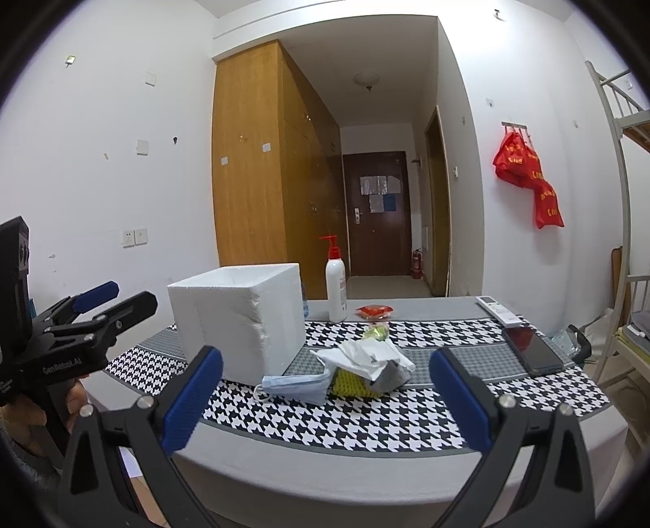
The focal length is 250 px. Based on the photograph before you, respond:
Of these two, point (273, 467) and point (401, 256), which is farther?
point (401, 256)

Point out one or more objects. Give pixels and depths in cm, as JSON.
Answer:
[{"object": "red packet", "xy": [374, 311], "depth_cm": 56.8}, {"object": "phone", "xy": [532, 349], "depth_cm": 31.4}, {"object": "houndstooth cloth", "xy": [366, 418], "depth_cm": 27.1}, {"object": "pump bottle", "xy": [336, 291], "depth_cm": 55.8}, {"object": "small green-yellow wrapper", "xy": [376, 333], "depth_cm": 43.4}, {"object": "white foam box", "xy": [240, 321], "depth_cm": 32.0}]

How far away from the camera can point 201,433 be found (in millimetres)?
243

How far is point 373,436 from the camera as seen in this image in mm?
239

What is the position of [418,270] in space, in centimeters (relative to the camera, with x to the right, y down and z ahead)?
(145.0, -9.7, 369.4)

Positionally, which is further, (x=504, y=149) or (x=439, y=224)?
(x=439, y=224)

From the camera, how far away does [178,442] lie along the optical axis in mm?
60

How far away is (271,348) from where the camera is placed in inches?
13.47

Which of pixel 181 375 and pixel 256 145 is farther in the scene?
pixel 256 145

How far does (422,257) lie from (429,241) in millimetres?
693

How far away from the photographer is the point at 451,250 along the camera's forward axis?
2006 millimetres

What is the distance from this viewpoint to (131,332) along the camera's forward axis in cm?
100.6

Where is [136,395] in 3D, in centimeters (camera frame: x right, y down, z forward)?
(-31.8, 20.0, 29.3)

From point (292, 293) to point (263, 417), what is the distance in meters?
0.217

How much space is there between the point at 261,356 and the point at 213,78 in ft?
7.418

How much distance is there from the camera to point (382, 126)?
3.509 m

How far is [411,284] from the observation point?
344.9cm

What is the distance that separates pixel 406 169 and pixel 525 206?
279.2 cm
